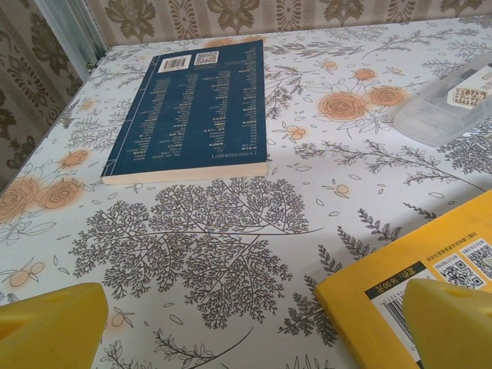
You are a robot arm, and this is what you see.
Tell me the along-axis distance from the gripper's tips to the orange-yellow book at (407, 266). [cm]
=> Approx. 4.7 centimetres
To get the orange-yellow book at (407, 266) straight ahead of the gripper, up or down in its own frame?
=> Down
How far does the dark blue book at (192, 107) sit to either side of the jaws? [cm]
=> Left: 5.2 centimetres
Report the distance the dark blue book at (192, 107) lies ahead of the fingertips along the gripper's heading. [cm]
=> Approx. 19.9 centimetres
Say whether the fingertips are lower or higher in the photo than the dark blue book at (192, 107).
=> Lower
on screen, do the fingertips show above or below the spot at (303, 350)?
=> Above
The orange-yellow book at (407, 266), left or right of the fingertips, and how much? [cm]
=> Right: 7.8 centimetres
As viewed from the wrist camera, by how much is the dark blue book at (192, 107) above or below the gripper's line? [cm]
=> Up: 1.8 centimetres
